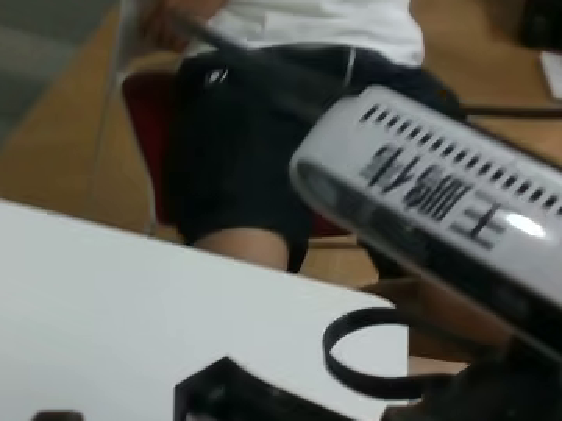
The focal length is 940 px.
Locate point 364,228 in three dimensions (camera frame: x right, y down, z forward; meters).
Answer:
(0.018, 0.004, 0.203)

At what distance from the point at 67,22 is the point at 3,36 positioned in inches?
8.37

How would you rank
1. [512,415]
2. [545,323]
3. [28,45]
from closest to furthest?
[545,323] < [512,415] < [28,45]

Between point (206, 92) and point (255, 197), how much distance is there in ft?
0.622

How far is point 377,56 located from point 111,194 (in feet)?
2.033

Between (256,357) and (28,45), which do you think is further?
(28,45)

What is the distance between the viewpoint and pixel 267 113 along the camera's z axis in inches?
48.20

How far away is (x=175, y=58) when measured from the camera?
1462mm

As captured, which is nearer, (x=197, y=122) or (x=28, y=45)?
(x=197, y=122)

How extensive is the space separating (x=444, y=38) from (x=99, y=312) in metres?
2.789

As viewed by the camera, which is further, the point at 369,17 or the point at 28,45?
the point at 28,45

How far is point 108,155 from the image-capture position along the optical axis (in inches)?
65.88

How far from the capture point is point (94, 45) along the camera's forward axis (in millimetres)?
2473

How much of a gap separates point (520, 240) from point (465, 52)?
3072 millimetres

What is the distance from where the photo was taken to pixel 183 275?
64.3 cm

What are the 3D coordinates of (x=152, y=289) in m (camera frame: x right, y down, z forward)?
(-0.085, 0.052, 0.623)

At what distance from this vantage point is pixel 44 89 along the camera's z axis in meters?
2.218

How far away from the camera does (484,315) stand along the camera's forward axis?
0.194m

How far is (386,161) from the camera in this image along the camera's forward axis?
19.3 centimetres

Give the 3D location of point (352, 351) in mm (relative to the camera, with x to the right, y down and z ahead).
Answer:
(48, 95, 639)

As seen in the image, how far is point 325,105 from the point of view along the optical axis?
0.682 ft

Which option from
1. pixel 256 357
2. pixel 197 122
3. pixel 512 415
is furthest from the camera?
pixel 197 122

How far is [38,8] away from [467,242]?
8.469 ft
